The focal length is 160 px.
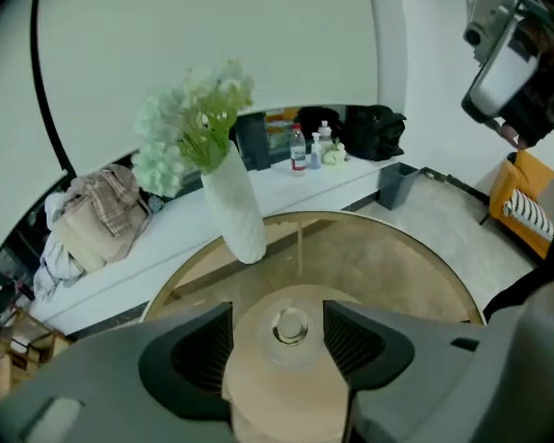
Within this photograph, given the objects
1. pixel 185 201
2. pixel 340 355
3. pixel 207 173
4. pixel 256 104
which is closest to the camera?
pixel 340 355

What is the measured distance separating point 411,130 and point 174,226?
1727 mm

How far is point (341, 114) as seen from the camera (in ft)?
2.893

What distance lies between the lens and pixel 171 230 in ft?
1.812

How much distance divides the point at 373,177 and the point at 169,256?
3.988 feet

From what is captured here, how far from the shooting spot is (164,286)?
0.891 ft

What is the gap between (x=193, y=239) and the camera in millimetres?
577

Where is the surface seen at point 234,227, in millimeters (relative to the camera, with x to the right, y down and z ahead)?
(-60, 8, 219)

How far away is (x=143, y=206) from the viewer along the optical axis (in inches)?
23.86

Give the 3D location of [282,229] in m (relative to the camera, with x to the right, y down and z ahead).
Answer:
(0.012, 0.019, 0.374)

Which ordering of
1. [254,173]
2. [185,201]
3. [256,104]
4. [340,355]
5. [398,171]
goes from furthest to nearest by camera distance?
[398,171] > [254,173] > [185,201] > [256,104] > [340,355]

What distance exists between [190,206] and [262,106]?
1.806 ft

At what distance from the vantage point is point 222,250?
0.338m

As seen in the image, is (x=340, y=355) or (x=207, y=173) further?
(x=207, y=173)

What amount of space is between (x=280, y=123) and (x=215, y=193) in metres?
0.834

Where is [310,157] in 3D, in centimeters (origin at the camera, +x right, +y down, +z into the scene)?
(16.6, -32.5, 75.7)

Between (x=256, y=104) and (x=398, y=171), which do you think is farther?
(x=398, y=171)

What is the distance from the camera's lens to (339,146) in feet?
2.481

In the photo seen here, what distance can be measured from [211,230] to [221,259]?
0.302 meters

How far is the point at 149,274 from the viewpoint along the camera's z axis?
1.795 ft

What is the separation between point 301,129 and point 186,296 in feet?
3.370

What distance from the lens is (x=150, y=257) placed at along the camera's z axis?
0.518 meters
